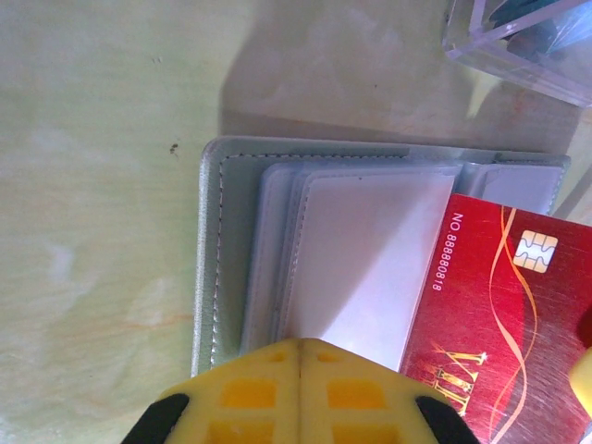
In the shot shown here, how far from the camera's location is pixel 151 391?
0.086 m

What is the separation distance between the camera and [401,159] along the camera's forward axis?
0.332 feet

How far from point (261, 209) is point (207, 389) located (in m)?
0.037

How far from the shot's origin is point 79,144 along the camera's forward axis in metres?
0.060

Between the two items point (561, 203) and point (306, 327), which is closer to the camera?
point (306, 327)

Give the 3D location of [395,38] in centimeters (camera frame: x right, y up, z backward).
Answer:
(2.4, 4.4, -8.7)

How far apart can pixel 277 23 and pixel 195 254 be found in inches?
1.98

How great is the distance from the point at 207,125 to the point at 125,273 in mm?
34

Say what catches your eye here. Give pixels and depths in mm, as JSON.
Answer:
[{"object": "card holder", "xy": [215, 231], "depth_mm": 79}, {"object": "red card", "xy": [490, 305], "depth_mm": 107}]

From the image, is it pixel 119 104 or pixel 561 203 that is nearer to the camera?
pixel 119 104

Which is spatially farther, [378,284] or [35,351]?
[378,284]

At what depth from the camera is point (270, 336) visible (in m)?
0.090

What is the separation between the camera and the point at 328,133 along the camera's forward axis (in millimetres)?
87

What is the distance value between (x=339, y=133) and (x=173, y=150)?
4.0 cm

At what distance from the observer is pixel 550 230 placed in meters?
0.095

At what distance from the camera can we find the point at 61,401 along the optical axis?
7.4cm

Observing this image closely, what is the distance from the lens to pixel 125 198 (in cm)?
6.7

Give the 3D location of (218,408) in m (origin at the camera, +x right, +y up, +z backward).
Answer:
(-0.013, -0.031, -0.061)
